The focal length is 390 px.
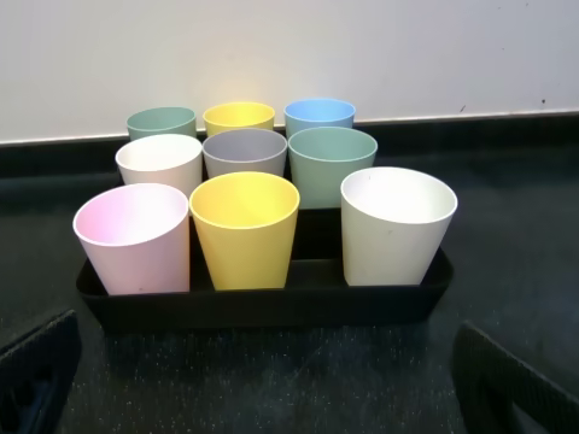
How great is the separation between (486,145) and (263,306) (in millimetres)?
442

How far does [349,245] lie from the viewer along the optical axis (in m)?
0.289

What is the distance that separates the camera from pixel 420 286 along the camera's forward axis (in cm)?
27.6

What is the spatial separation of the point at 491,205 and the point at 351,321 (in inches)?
9.55

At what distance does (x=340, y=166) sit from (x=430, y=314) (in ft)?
0.433

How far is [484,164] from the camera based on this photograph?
0.537m

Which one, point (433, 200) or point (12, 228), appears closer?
point (433, 200)

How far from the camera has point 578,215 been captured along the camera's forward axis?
0.434 meters

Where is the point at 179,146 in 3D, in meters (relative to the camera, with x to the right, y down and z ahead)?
(-0.105, -0.067, 0.360)

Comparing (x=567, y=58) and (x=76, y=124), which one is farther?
(x=567, y=58)

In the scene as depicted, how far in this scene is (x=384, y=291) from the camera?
0.899 ft

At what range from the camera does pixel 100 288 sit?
282 millimetres

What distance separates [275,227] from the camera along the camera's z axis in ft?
0.826

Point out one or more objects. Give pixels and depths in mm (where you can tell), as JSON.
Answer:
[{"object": "yellow cup", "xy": [244, 227]}, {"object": "black tray", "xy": [265, 306], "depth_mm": 275}, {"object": "white cup", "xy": [396, 226], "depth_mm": 253}, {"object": "pink cup", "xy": [134, 236]}]

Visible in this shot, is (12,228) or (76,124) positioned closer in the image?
(12,228)

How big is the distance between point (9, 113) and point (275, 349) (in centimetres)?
43.9

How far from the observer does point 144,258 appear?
23.7 cm

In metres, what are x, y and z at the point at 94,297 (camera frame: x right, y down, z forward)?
(-0.133, 0.055, 0.252)
